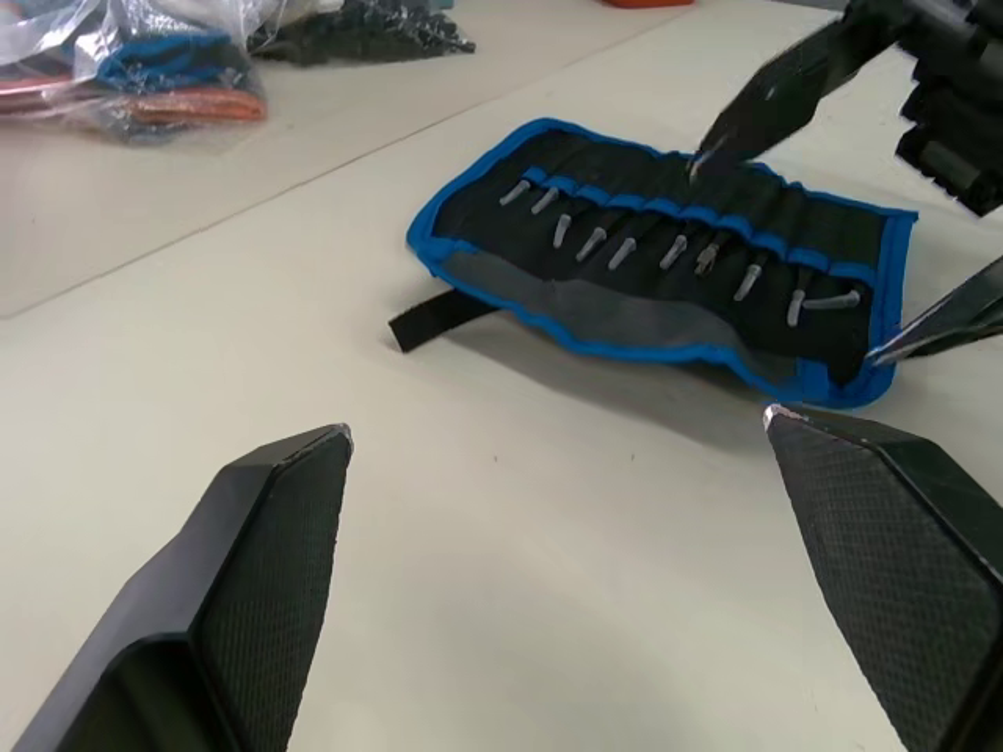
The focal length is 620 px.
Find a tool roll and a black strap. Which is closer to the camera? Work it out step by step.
Tool roll: at (580, 231), depth: about 27.2 cm
Black strap: at (450, 309), depth: about 24.0 cm
Compare the depths: 24.0 < 27.2
Closer: black strap
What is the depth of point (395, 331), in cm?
23.0
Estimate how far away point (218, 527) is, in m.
0.07
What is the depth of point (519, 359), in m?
0.23
